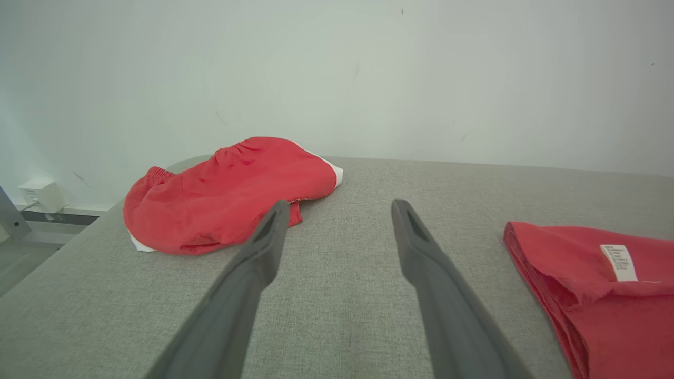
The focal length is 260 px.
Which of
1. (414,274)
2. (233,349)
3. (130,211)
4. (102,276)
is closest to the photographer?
(233,349)

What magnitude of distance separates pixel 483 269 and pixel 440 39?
0.485 m

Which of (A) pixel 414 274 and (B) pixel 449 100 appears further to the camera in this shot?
(B) pixel 449 100

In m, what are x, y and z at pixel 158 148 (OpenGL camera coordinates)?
(-0.469, 0.136, -0.647)

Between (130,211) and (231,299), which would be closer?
(231,299)

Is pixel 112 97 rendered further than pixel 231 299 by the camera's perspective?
Yes

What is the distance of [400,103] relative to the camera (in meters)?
0.572

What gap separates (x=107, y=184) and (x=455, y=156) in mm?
963

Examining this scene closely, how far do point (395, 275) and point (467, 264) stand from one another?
0.071 metres

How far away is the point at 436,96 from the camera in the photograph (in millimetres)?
562

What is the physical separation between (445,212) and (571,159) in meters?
0.563

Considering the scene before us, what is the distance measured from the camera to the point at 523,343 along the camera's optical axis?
0.177 meters

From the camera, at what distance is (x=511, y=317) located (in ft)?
0.634

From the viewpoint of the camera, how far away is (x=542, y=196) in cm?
34.3

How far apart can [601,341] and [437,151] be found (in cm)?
50.5

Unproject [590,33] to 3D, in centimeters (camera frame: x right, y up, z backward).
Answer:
(51.3, 34.1, -48.7)

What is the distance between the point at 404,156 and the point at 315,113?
239 millimetres

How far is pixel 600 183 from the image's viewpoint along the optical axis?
0.393m

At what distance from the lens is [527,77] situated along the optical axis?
534 millimetres

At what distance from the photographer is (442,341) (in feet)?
0.205

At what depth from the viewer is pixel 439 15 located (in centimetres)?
48.8

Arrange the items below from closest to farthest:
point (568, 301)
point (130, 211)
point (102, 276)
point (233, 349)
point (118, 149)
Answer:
point (233, 349)
point (568, 301)
point (102, 276)
point (130, 211)
point (118, 149)

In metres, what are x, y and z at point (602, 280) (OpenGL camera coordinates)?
(0.223, -0.069, -0.205)
